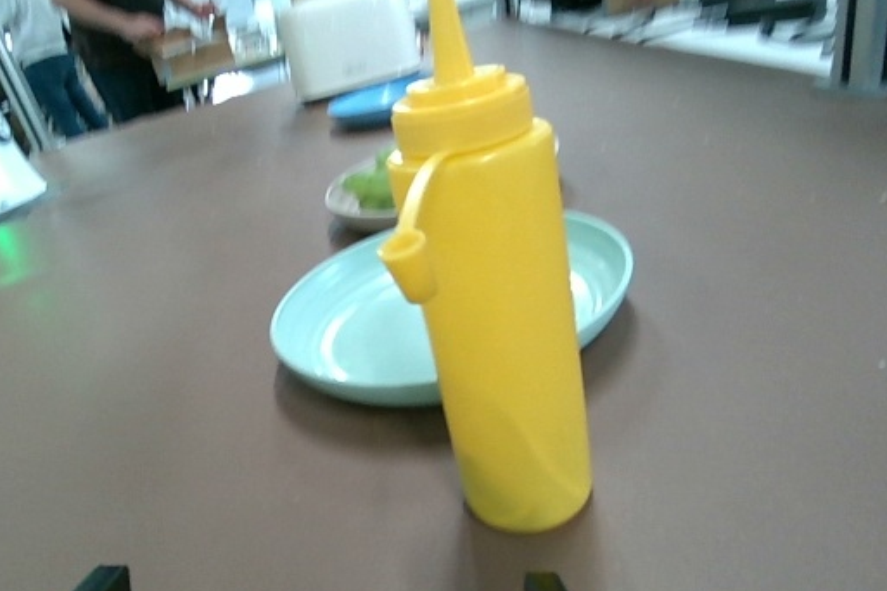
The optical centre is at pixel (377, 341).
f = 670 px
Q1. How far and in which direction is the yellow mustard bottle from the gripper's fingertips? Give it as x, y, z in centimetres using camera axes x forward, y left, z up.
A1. (1.4, -3.6, 8.3)

